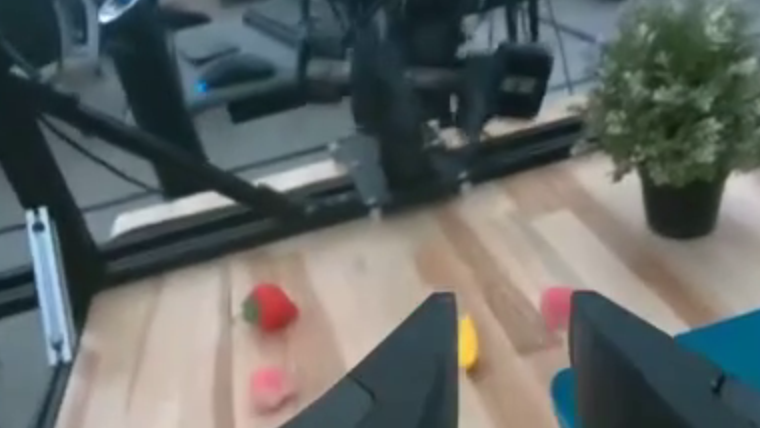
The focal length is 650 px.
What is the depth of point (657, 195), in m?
0.602
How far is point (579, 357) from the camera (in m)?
0.099
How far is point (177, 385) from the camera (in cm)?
54.0
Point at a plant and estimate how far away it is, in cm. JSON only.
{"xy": [687, 111], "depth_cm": 51.1}
